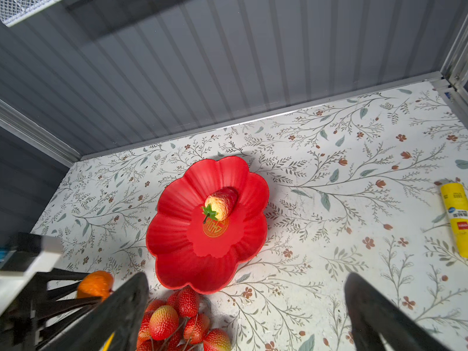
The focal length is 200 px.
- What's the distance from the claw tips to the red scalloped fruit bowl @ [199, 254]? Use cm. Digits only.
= 32.2
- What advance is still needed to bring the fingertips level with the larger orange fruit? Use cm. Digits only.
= 13.7
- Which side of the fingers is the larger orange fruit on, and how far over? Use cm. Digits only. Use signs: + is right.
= -23.0
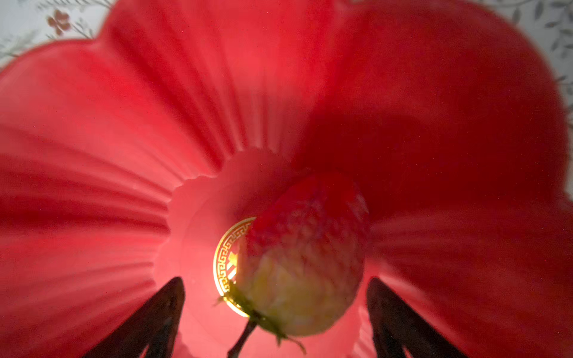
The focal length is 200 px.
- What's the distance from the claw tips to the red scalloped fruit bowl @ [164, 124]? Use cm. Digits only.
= 9.1
